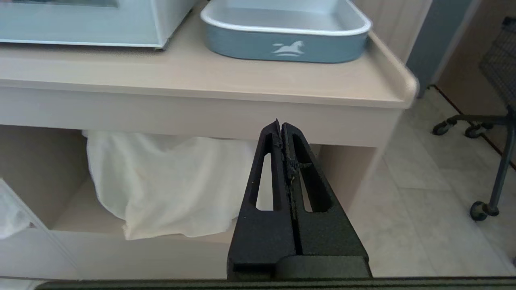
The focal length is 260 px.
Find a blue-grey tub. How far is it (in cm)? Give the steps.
Position in the image: (291, 30)
Edges: (206, 31), (367, 31)
Span in pixels = 367 - 206 = 161 px
Actual span ~ 30.1 cm
Depth = focal length * actual span / span in pixels = 260 * 30.1 / 161 = 48.6 cm
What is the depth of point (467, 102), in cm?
185.9
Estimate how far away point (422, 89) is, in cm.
202.7
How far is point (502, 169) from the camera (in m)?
1.17
